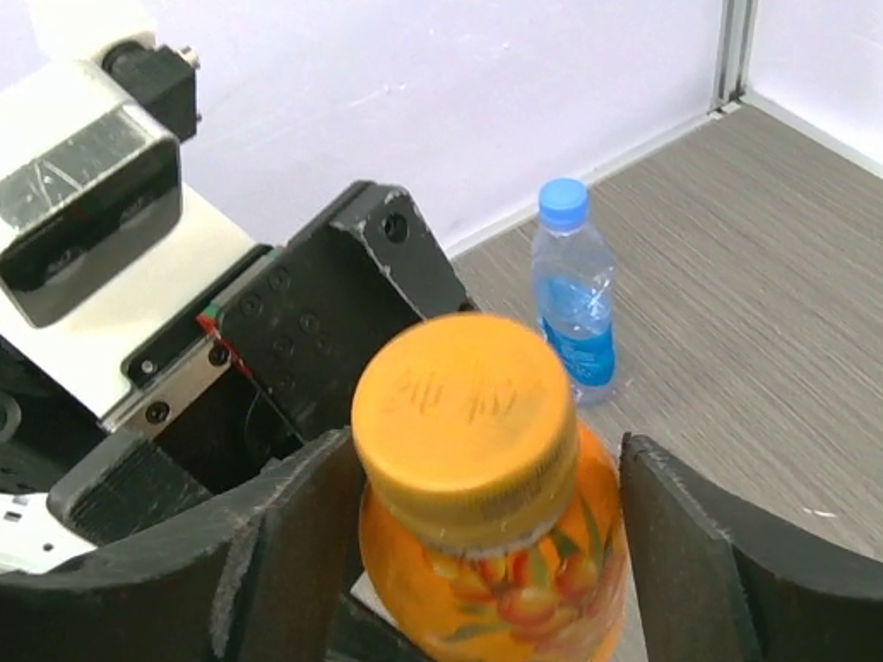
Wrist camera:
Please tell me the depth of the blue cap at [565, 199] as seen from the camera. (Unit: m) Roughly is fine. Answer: 0.43
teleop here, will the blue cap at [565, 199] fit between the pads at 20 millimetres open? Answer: No.
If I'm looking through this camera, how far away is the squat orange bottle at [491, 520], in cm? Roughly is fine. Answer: 11
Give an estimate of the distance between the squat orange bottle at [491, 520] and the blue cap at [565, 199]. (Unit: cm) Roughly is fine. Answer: 35
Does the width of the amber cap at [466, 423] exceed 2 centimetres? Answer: Yes.
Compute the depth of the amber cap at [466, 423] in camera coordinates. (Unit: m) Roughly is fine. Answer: 0.11
